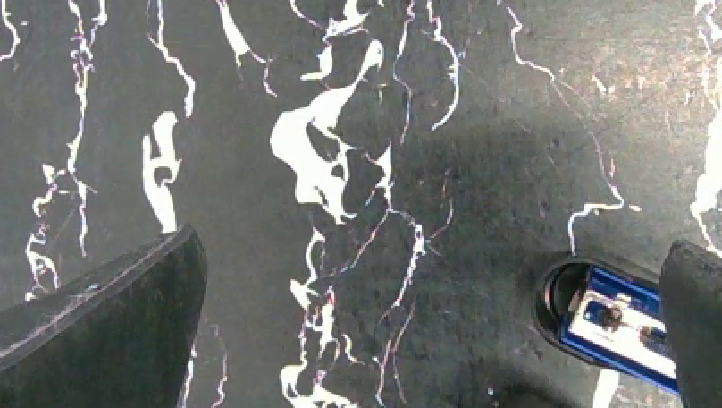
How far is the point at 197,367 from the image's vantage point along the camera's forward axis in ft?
0.879

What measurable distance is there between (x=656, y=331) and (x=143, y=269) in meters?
0.134

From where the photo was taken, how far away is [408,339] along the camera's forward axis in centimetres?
24.9

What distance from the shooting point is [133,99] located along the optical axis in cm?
26.5

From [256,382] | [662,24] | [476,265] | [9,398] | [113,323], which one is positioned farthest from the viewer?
[256,382]

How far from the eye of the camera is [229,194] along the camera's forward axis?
259 mm

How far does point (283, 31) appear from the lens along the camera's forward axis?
250mm

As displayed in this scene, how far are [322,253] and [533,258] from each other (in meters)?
0.067

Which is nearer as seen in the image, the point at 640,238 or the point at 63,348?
the point at 63,348

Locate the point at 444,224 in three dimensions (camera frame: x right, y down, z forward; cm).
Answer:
(2.7, 0.6, 24.2)

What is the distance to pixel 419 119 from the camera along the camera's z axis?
24.1 cm

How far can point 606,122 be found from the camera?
22.7cm

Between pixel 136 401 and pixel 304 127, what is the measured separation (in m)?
0.139

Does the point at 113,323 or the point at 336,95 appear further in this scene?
the point at 336,95

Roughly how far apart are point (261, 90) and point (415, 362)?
0.100 metres

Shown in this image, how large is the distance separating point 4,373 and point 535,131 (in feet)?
0.575

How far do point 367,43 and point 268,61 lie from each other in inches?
1.30

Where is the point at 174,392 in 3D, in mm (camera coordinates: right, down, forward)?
(-33, 33, 143)

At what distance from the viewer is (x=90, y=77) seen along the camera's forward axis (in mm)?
268

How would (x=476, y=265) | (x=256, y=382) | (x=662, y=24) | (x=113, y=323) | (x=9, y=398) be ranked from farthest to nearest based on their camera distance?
(x=256, y=382) > (x=476, y=265) > (x=662, y=24) > (x=113, y=323) > (x=9, y=398)

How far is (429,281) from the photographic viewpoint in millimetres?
245

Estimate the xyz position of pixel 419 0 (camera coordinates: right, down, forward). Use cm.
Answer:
(1.8, -6.3, 23.8)
